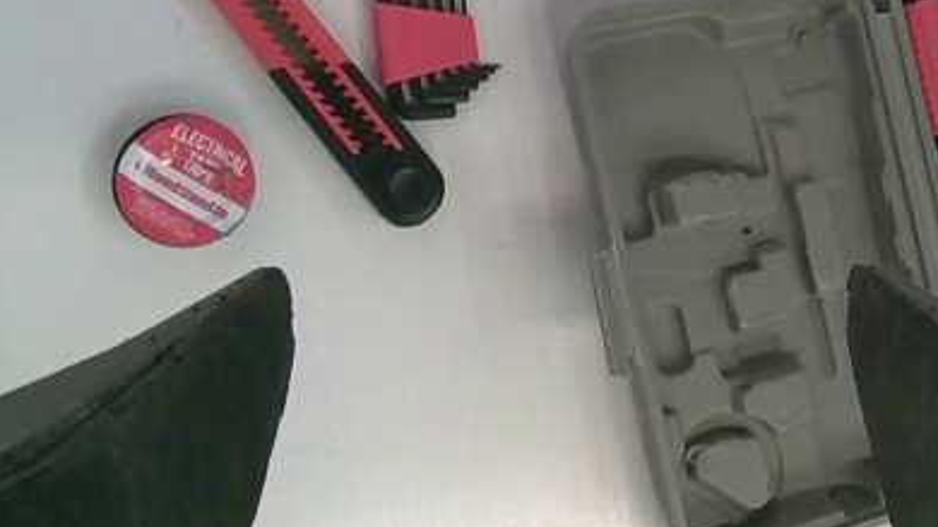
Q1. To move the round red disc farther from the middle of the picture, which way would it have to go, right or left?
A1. Left.

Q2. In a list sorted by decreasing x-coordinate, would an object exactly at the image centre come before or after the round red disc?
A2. Before.

